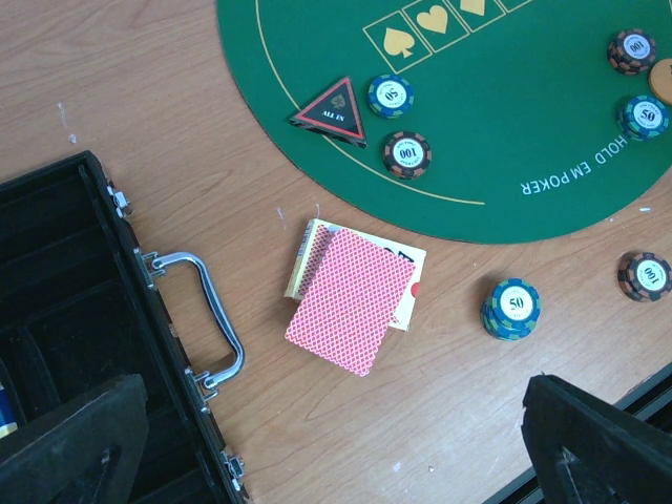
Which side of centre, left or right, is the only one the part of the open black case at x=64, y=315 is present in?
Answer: left
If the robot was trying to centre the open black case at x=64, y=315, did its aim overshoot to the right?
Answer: yes
